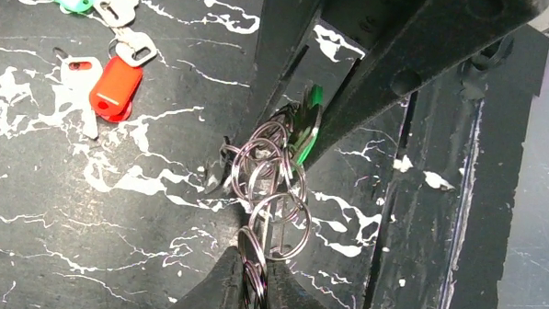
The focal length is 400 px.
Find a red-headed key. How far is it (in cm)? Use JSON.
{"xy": [114, 89], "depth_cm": 25.3}
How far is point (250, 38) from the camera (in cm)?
29.3
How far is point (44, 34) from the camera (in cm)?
25.2
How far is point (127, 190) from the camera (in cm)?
25.9
